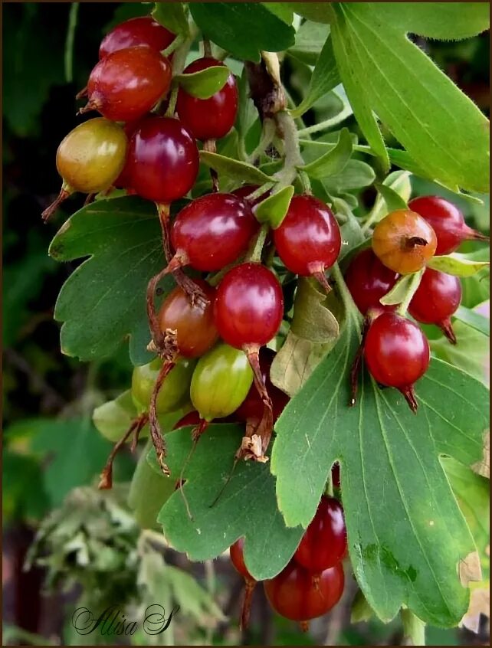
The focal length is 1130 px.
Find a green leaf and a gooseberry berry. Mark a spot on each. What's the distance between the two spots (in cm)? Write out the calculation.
Green leaf: at (386, 476), depth ≈ 16.0 cm
Gooseberry berry: at (89, 159), depth ≈ 14.9 cm
Difference across the image ≈ 5.9 cm
Depth difference = 16.0 - 14.9 = 1.1 cm
Distance = sqrt(difference across the image^2 + depth difference^2) = sqrt(5.9^2 + 1.1^2) = 6.0 cm
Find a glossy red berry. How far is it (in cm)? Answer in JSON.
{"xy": [396, 353], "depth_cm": 15.3}
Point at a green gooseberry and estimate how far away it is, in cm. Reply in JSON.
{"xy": [221, 381], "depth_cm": 15.2}
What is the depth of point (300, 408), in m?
0.156
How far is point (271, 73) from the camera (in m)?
0.173
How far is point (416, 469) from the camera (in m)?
0.160
